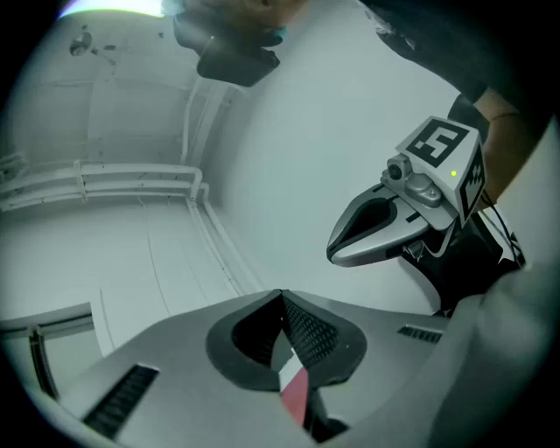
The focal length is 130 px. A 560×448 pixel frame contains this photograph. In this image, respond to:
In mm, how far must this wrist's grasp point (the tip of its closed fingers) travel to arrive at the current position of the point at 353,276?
983

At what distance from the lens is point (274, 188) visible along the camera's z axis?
1.268 metres

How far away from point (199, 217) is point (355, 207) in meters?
1.635

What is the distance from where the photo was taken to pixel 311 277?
107.6 centimetres

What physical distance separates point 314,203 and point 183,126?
1.794m

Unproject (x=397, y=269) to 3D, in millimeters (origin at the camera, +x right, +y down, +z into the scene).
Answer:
(783, 306, 690)

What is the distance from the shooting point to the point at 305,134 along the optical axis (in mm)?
1032

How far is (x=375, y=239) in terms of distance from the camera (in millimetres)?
102

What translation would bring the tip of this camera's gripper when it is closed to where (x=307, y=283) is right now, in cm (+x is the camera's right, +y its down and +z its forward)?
(22.5, 47.2, 98.5)

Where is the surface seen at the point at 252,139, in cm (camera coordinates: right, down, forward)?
(-34.3, -102.1, 140.5)

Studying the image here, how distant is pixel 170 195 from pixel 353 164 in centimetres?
195.1

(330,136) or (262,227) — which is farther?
(262,227)

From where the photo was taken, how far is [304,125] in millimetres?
1028

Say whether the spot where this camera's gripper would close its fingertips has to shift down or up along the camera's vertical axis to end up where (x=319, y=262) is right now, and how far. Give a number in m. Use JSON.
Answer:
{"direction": "down", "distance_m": 0.254}

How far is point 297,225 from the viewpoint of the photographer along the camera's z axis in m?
1.141

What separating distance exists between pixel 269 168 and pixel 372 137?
945mm

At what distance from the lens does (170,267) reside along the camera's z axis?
0.912 meters

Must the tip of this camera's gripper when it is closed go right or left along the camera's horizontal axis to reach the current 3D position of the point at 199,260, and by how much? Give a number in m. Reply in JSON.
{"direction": "left", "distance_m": 0.796}

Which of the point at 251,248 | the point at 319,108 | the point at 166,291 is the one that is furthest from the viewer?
the point at 251,248

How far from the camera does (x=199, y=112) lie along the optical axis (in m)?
1.385

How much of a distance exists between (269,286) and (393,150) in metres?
1.588

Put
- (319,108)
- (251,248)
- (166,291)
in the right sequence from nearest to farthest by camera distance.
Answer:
1. (166,291)
2. (319,108)
3. (251,248)

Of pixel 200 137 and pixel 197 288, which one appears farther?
pixel 200 137

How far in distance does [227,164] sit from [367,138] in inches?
65.75

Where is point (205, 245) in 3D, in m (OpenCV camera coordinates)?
(-0.768, 0.212, 1.222)

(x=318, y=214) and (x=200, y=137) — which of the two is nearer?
(x=318, y=214)

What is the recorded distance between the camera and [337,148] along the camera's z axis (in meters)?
0.897
